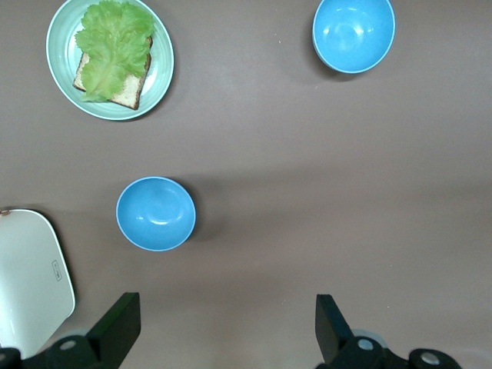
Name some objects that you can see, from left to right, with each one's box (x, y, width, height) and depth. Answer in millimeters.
- white cutting board: [0, 209, 75, 149]; 465 mm
- light green plate: [46, 0, 128, 121]; 481 mm
- bread slice: [73, 38, 79, 72]; 494 mm
- green lettuce leaf: [75, 0, 79, 101]; 466 mm
- blue bowl: [116, 177, 80, 74]; 548 mm
- blue bowl: [312, 0, 84, 73]; 508 mm

